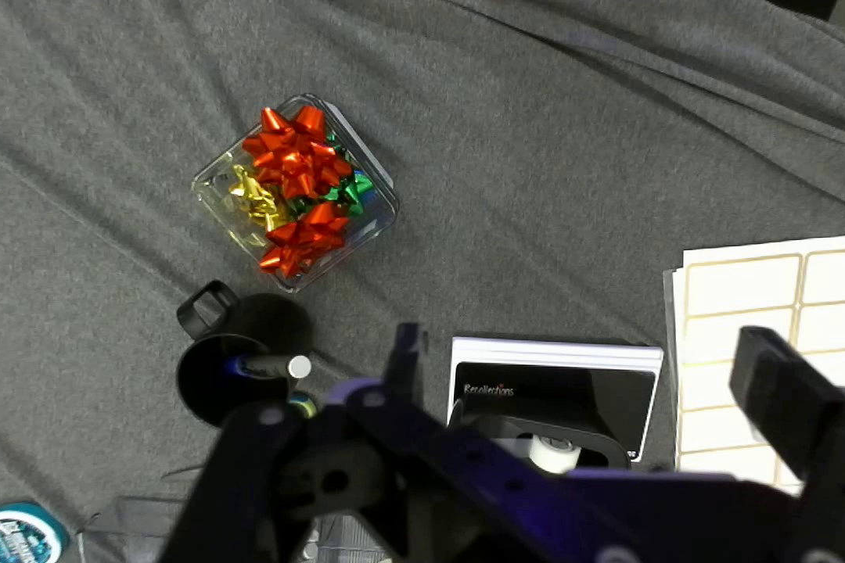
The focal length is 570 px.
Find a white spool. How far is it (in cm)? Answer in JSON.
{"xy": [553, 452], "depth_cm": 49.1}
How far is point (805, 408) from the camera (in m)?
0.128
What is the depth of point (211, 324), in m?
0.471
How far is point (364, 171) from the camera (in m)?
0.471
